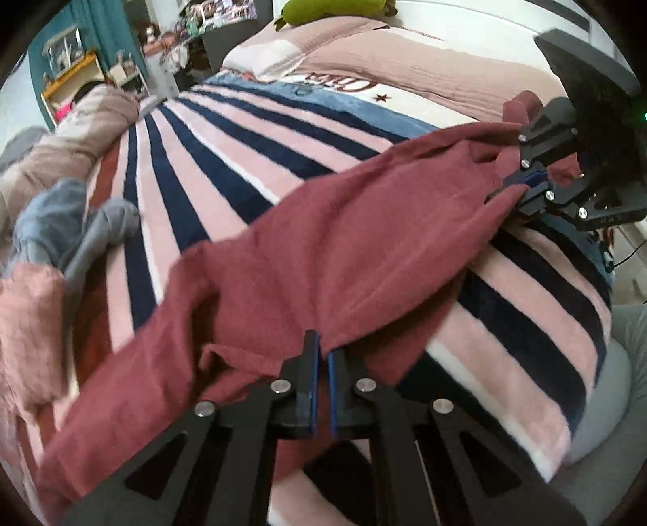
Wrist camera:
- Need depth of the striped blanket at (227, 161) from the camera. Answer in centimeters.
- It's roughly 29.2 centimeters from the lens.
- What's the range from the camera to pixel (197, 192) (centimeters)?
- It's about 26.2 centimeters away.
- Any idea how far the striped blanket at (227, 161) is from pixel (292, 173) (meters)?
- 0.114 meters or so.
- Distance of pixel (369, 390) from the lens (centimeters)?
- Roughly 7.5 centimeters.
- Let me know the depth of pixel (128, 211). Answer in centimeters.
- 23.5 centimeters.
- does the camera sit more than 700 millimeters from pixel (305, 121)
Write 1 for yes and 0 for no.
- 0
